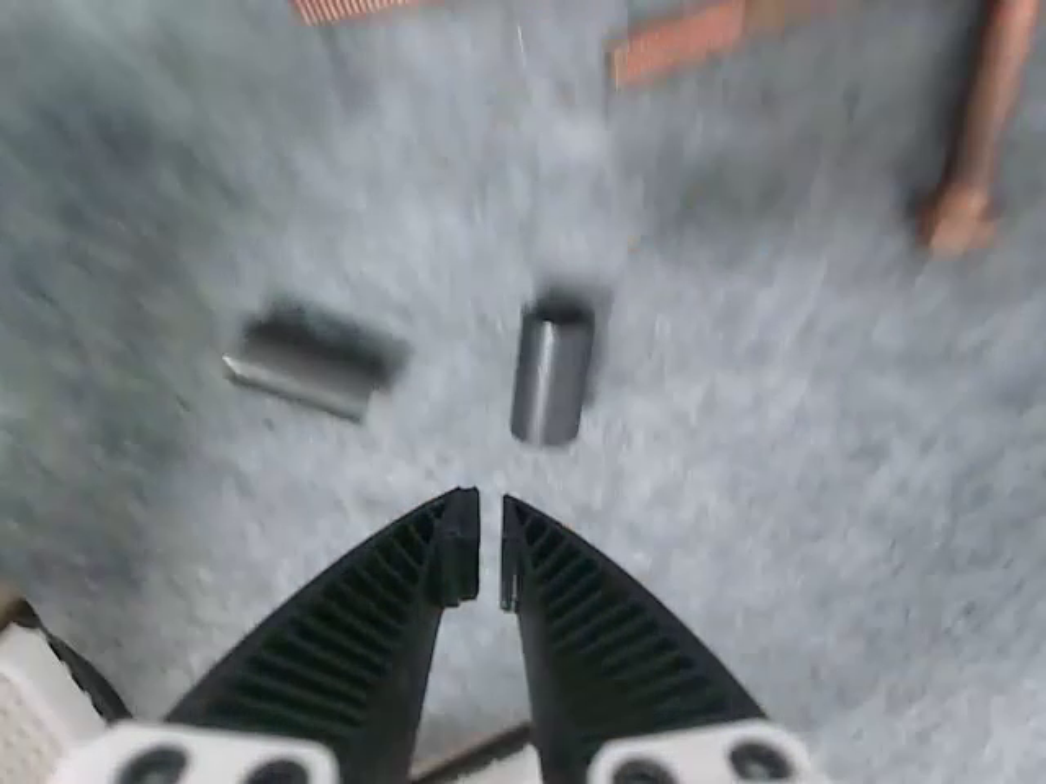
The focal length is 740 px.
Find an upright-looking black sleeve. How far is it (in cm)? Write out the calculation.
Position in the image: (553, 374)
Edges: (544, 447), (564, 286)
Apparent size = √((564 - 544)² + (447 - 286)²) = 162 px
Physical size ≈ 4.0 cm
Distance = focal length · physical size / apparent size = 740 · 4.0 / 162 = 18.3 cm
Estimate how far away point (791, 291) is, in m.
0.181
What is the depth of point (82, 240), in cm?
17.4
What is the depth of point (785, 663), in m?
0.248
